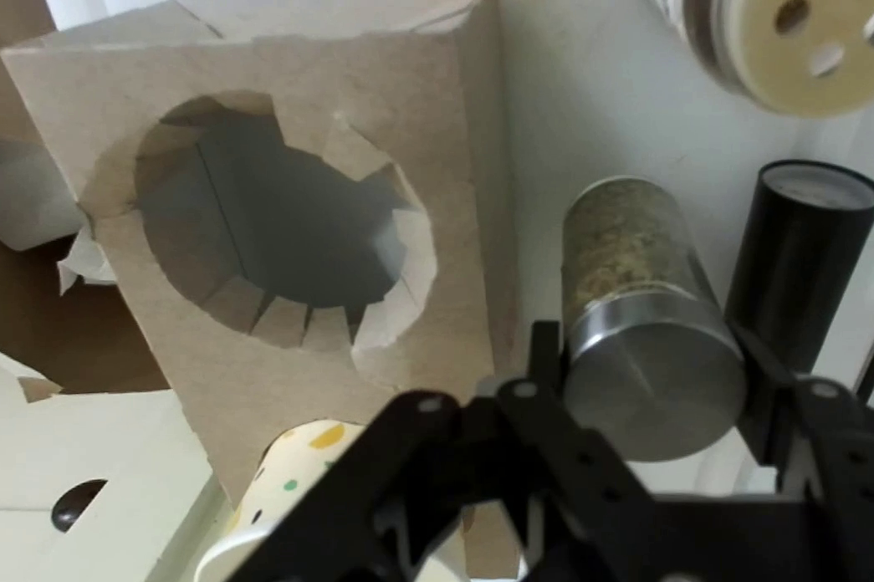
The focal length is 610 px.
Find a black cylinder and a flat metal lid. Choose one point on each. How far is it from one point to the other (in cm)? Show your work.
Black cylinder: pixel (801, 268), depth ≈ 21.4 cm
Flat metal lid: pixel (655, 391), depth ≈ 14.8 cm
Difference across the image ≈ 7.3 cm
Depth difference = 21.4 - 14.8 = 6.6 cm
Total distance = √(difference across the image² + depth difference²) = √(7.3² + 6.6²) = 9.8 cm
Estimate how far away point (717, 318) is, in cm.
14.9
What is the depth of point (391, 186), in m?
0.162
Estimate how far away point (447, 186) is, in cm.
15.6
